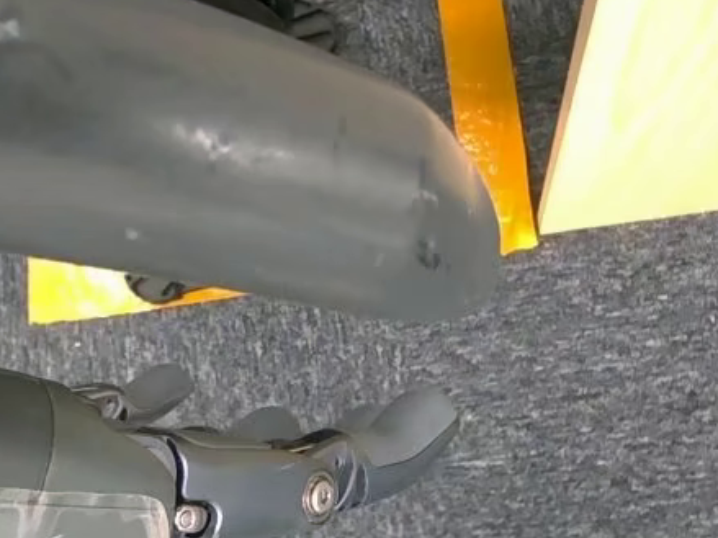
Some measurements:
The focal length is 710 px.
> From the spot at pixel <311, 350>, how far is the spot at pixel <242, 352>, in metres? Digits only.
0.073
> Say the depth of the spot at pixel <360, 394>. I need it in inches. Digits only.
27.5
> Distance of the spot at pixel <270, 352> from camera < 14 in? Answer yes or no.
No
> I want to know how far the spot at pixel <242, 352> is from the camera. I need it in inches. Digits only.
28.6
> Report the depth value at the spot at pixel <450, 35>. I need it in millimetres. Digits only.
745
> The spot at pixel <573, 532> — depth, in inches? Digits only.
25.7
